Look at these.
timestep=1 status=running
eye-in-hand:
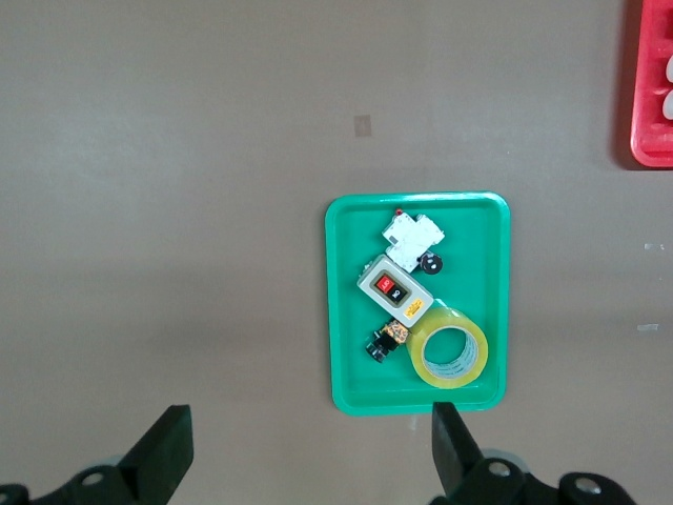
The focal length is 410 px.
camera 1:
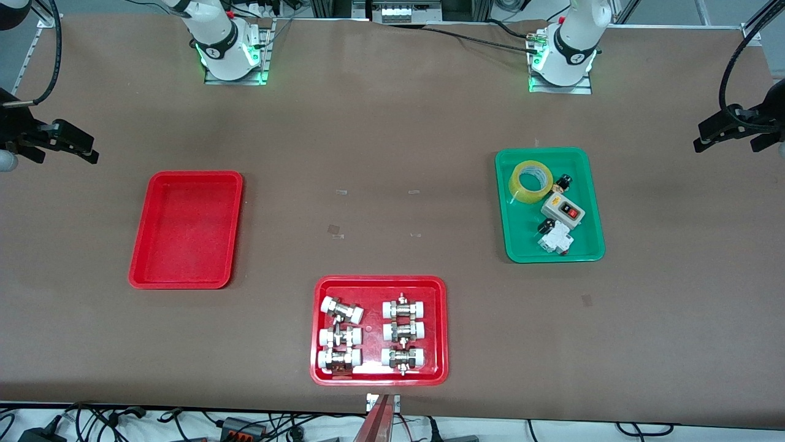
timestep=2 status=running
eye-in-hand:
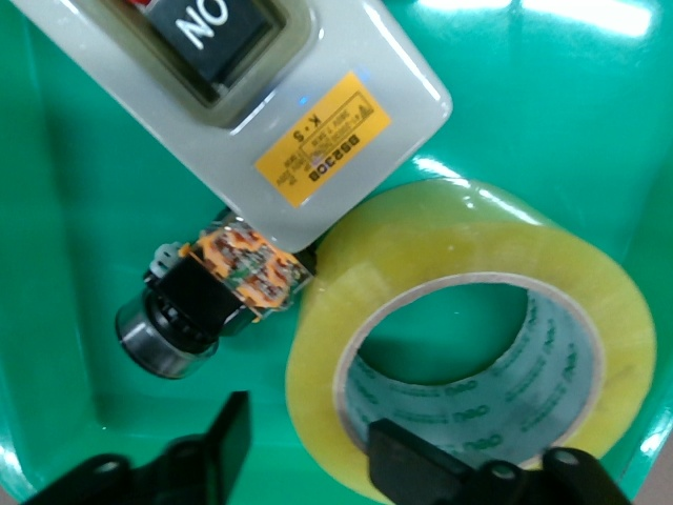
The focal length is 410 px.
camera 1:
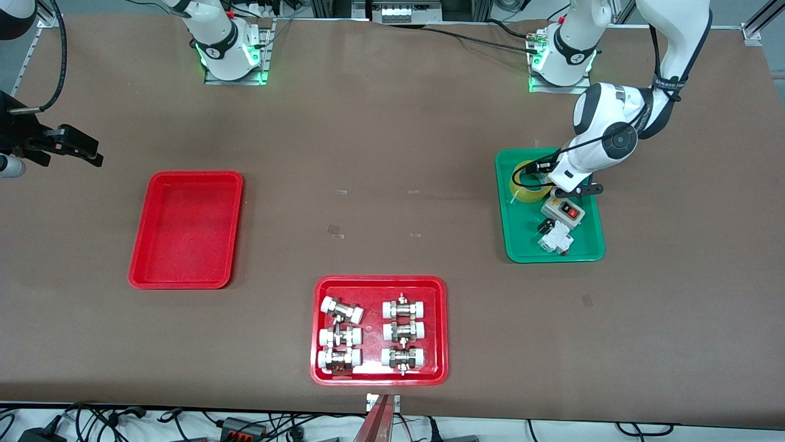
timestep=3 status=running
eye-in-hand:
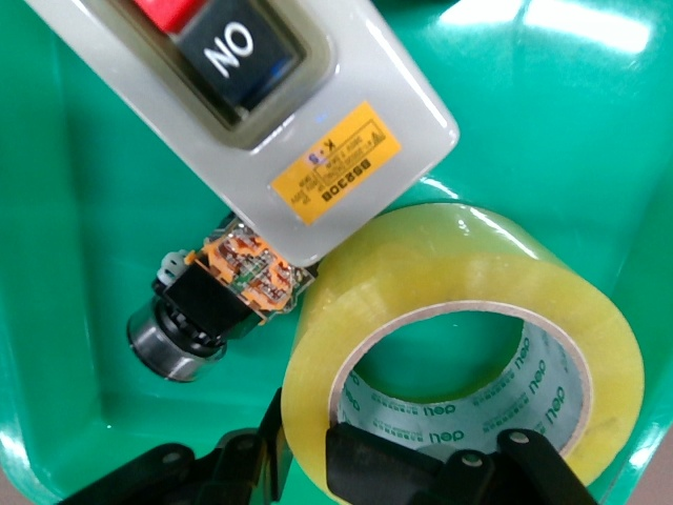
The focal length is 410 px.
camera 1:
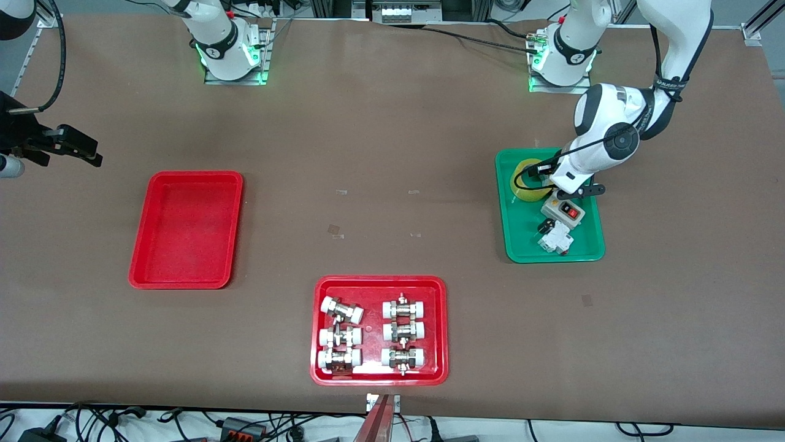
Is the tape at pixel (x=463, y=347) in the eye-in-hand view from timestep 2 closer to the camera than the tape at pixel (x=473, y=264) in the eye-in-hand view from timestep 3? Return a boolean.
false
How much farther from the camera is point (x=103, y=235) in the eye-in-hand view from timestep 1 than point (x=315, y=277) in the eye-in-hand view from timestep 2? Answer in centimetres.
48.1 centimetres
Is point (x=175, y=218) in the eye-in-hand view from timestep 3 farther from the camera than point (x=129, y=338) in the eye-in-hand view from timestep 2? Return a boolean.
true
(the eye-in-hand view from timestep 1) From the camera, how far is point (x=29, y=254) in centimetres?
61.0 centimetres
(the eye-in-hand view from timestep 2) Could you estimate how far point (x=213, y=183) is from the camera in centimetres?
9.4 centimetres
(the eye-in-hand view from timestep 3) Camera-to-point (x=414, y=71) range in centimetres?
9.1 centimetres
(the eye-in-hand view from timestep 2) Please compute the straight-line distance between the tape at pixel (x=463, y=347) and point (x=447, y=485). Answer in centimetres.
7.5 centimetres
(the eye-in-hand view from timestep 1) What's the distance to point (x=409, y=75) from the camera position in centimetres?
57.6 centimetres
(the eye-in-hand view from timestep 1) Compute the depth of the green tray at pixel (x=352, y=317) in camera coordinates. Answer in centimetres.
62.4 centimetres
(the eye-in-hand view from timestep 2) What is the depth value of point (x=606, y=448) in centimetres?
13.8 centimetres
